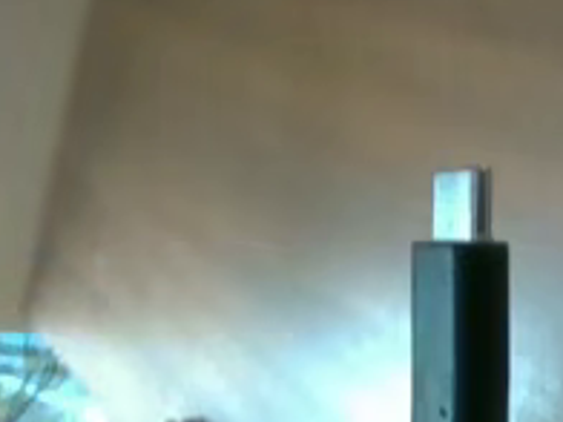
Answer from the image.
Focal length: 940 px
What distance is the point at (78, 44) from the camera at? 38.0 inches
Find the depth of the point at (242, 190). 27.2 inches
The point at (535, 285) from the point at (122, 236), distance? 18.9 inches
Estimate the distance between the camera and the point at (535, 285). 17.6 inches
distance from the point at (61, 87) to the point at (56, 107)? 0.8 inches
